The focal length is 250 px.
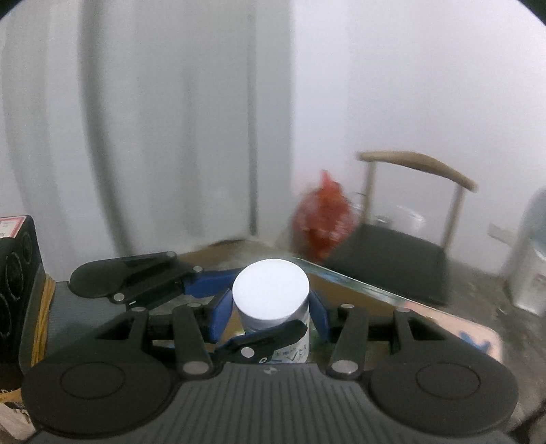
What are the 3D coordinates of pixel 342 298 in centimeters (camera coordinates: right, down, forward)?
(11.5, 10.7, 39.5)

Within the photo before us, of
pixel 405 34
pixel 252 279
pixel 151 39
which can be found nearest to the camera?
pixel 252 279

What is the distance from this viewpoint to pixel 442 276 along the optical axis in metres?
0.632

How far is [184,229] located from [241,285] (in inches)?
49.48

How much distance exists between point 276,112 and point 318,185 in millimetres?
478

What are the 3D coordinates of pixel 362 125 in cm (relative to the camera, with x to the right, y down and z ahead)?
(59.4, -69.7, 148.6)

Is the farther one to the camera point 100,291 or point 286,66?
point 286,66

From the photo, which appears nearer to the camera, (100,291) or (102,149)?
(100,291)

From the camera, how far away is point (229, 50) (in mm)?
1055

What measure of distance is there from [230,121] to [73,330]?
1322 mm

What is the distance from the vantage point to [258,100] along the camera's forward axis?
1241 millimetres

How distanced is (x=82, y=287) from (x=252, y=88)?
136.9cm

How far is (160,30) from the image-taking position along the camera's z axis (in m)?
0.763

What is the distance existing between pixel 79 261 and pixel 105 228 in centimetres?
19.7

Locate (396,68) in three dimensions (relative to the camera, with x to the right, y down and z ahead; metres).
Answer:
(0.751, -0.988, 1.162)

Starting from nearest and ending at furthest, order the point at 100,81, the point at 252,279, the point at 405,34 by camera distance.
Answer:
the point at 252,279 < the point at 100,81 < the point at 405,34

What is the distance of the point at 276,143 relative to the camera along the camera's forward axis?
1.274 metres

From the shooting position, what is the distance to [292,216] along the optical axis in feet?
4.600

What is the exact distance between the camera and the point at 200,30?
900mm

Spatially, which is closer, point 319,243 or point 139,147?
point 139,147

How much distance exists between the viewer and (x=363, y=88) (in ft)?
4.456

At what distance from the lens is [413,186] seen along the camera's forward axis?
4.687ft

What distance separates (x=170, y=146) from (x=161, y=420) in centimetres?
121.2
